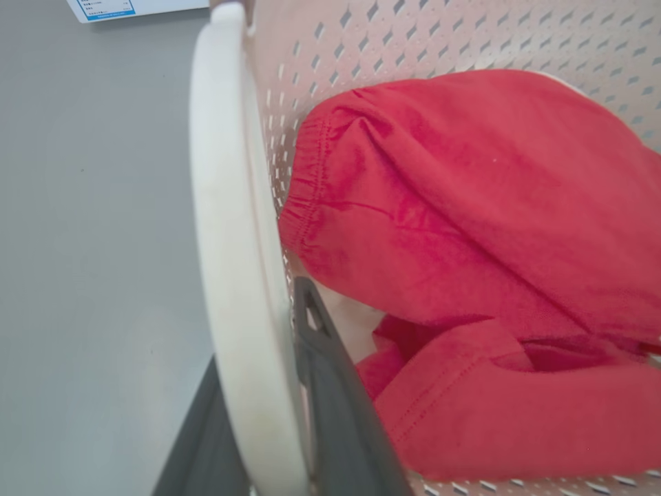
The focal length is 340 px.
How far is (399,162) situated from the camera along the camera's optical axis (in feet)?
0.489

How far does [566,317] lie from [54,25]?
35.9cm

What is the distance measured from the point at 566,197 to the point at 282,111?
0.422 feet

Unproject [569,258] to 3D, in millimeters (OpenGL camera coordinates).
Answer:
(102, -4, -156)

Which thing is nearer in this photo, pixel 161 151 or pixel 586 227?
pixel 586 227

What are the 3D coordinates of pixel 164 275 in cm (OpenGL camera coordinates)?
(-10.2, -1.7, -19.4)

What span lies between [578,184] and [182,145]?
0.216m

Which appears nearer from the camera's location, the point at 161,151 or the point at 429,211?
the point at 429,211

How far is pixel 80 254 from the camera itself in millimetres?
187

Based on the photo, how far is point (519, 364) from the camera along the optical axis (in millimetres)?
145

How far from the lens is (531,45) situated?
0.179 metres

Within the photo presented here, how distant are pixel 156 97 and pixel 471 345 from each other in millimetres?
233

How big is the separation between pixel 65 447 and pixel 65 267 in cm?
10.4

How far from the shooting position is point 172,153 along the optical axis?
0.206 meters

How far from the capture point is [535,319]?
0.538ft

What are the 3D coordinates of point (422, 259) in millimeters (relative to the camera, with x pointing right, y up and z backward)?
(41, -5, -159)

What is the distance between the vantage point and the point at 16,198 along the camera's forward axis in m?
0.184

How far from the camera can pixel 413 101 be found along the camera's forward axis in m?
0.157

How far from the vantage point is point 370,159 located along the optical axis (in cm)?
15.2

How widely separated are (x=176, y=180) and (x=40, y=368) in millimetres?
139
